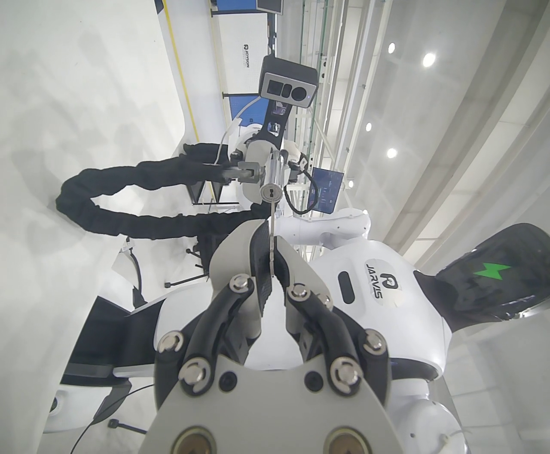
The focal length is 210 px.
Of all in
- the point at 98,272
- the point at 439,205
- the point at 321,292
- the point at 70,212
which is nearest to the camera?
the point at 321,292

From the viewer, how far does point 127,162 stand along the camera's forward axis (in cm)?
34.3

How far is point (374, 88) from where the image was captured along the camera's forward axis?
156.22 inches

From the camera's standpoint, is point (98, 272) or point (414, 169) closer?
point (98, 272)

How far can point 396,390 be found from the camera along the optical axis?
0.325 metres

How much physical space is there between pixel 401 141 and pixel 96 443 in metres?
5.209

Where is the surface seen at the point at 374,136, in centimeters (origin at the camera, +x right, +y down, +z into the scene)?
(222.3, -206.1, 425.2)

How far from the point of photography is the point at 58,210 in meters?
0.211

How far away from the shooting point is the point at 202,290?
0.535 meters

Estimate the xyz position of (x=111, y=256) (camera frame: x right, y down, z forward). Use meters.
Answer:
(-0.239, 0.034, 0.303)

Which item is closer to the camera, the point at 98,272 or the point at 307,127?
the point at 98,272

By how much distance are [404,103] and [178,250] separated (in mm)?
4395

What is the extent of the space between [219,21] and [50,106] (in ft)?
13.814

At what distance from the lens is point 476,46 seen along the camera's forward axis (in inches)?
95.33

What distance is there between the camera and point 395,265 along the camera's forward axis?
414 mm

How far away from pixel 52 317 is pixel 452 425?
56.4cm

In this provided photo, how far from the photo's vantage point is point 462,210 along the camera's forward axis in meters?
3.627
